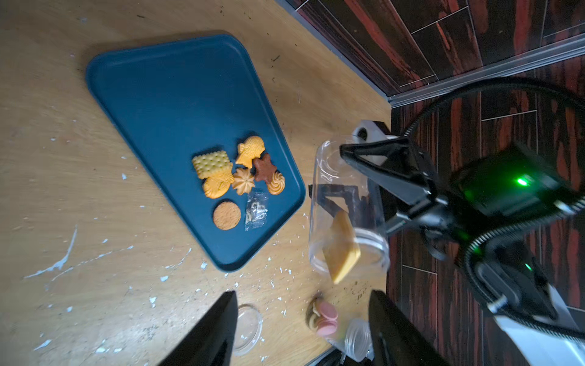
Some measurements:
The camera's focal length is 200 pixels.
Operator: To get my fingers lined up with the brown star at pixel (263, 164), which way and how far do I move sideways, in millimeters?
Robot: Just about 63 mm to the left.
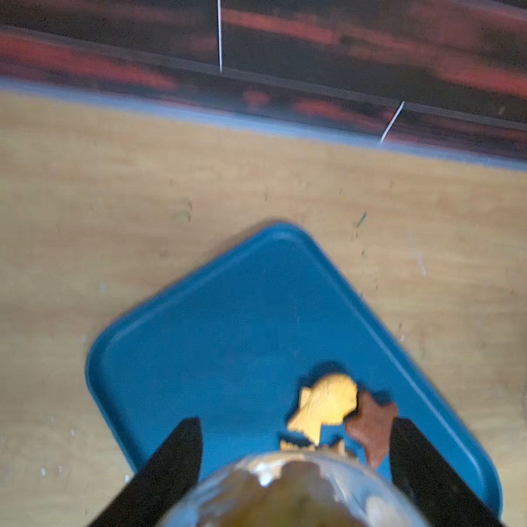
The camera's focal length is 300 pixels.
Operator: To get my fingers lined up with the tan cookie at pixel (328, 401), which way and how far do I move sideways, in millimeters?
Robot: Just about 31 mm to the right.
